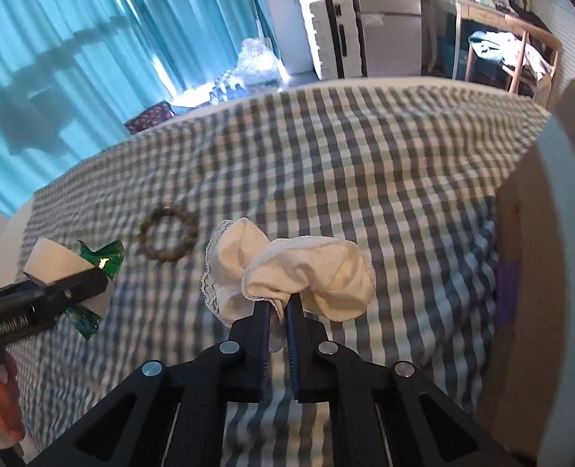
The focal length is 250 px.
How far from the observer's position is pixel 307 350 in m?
0.080

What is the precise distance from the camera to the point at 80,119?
80.4cm

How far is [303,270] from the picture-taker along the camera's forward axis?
0.117 meters

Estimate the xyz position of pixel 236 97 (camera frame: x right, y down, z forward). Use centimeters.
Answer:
(-29.2, -80.2, 130.2)

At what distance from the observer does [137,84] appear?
1270 millimetres

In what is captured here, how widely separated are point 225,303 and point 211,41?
1.990 metres

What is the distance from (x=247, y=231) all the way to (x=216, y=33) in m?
1.932

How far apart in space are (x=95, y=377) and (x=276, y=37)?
6.324 ft

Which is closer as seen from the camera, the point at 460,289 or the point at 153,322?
the point at 460,289

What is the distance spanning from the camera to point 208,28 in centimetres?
128.3

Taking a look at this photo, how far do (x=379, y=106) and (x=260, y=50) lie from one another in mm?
1221

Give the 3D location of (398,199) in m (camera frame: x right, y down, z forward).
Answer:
(0.098, -0.030, 0.204)

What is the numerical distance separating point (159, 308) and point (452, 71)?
1.947 meters

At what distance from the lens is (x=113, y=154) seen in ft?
1.025

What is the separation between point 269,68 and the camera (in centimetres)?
114.1

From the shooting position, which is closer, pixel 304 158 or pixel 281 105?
pixel 304 158

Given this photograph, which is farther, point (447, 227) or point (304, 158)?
point (304, 158)

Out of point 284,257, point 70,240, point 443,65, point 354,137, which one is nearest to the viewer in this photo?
point 284,257

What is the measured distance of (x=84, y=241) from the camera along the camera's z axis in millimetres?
277

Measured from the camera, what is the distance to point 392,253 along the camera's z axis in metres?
0.185

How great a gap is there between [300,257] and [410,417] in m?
0.085

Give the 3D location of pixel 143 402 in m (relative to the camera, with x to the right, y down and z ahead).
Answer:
(-0.039, 0.046, 0.048)

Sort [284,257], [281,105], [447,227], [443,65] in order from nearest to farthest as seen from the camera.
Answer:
[284,257]
[447,227]
[281,105]
[443,65]
